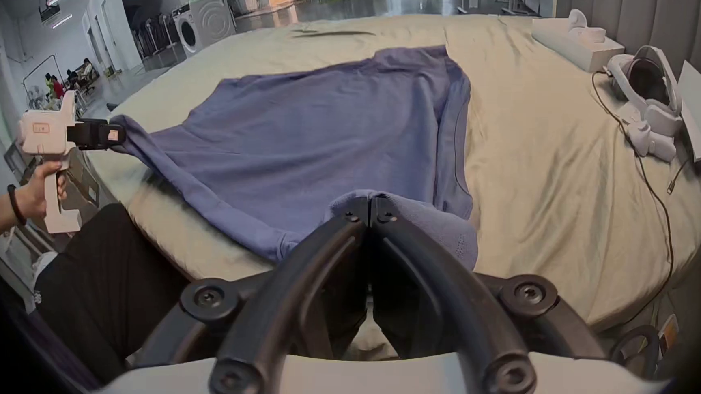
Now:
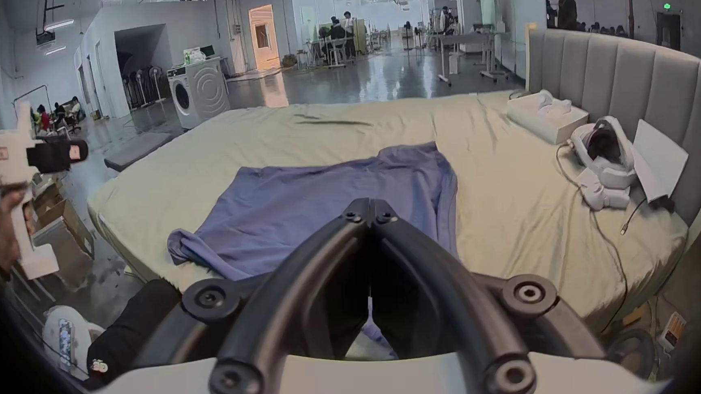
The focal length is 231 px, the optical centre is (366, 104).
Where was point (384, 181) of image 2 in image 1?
[377, 84]
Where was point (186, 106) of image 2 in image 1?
[192, 43]
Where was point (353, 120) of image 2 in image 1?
[354, 30]
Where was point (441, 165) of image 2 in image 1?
[452, 71]
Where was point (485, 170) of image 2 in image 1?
[506, 83]
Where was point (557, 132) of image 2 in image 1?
[591, 56]
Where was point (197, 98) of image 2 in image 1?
[203, 34]
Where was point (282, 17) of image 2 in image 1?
out of view
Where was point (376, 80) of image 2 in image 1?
[393, 12]
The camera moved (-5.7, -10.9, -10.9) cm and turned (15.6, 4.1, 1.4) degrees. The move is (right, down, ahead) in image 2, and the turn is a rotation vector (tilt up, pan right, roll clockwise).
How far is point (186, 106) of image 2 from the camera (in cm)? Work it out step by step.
Match in image 1: (192, 43)
Lens distortion: too large to triangulate
Estimated depth ≈ 234.2 cm
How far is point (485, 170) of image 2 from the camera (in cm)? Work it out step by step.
Match in image 1: (506, 83)
Lens distortion: too large to triangulate
Estimated depth ≈ 55.1 cm
